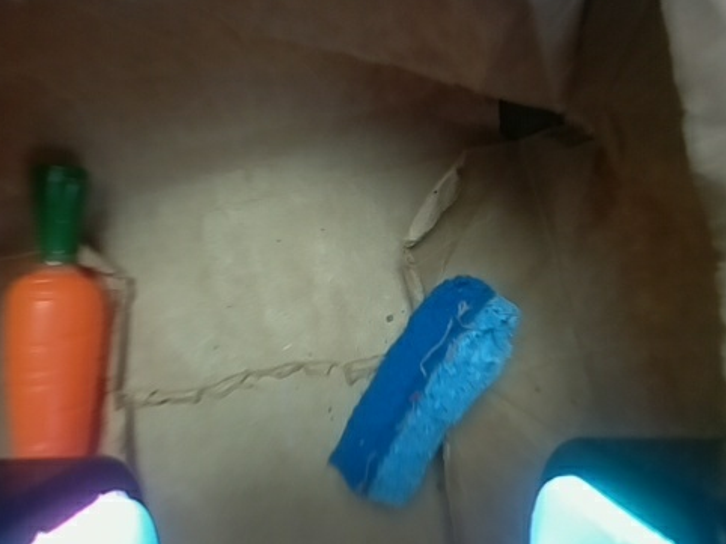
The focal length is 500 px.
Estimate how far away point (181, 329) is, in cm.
17.0
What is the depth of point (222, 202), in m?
0.175
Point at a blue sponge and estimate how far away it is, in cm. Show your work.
Pixel: (425, 385)
Endpoints: (357, 493), (493, 289)
Size in pixels = sqrt((493 - 357)^2 + (493 - 289)^2) = 245 px
Real size: about 6.8 cm
Depth = focal length * real size / size in pixels = 500 * 6.8 / 245 = 13.9 cm
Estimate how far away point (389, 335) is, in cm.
16.9
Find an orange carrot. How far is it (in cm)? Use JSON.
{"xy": [56, 351], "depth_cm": 14.6}
